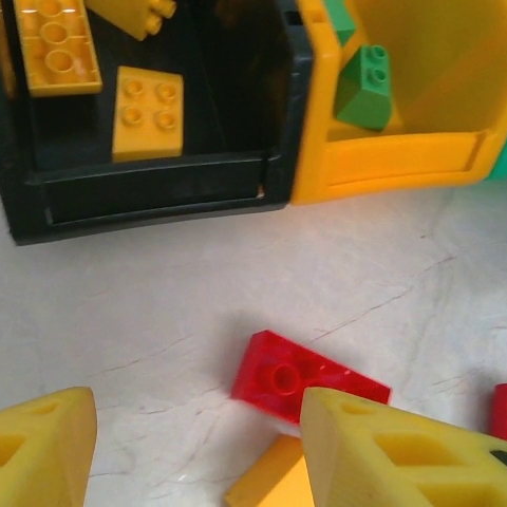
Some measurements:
What's the approach-axis offset to the red lego at (278, 369) from the fingertips?
=> 6.9 centimetres or so.
Could you estimate how far the yellow-orange lego at (149, 105) is from the fingertips of the gripper?
=> 15.2 centimetres in a straight line.
What vertical offset, in the gripper frame, lies between the black container at (240, 53) and the gripper's approach axis?
=> A correction of 7.2 centimetres up.
can u tell if the black container at (240, 53) is left or right of gripper
=> Easy: right.
